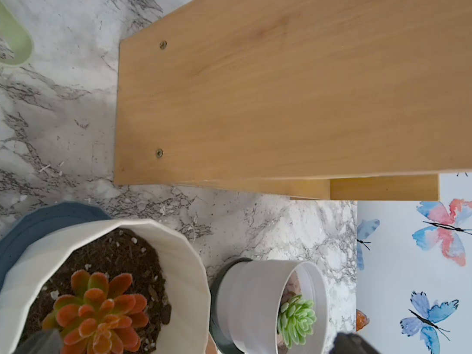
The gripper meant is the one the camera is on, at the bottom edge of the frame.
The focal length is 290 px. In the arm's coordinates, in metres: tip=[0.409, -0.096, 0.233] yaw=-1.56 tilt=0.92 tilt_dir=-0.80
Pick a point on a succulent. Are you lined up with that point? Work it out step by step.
Succulent: at (95, 318)
Where the gripper would land if lowered vertically: (54, 282)
Offset right in the picture ≈ 0.019 m
Offset up in the picture ≈ -0.020 m
Picture right, in the arm's axes = (cos(yaw), sin(yaw)) = (cos(-1.56), sin(-1.56)) = (0.011, -1.000)
Picture up, in the arm's axes = (-sin(yaw), cos(yaw)) = (1.000, 0.011)
Move = offset right · picture right + offset up · picture up = 0.019 · (0.011, -1.000) + (-0.020) · (1.000, 0.011) = (-0.020, -0.019) m
Target = tip + move = (0.409, -0.096) + (-0.020, -0.019) = (0.389, -0.115) m
Length of the move = √((-0.020)² + (-0.019)²) = 0.028 m
Lined up (within 0.02 m)? 0.028 ≥ 0.02, so no
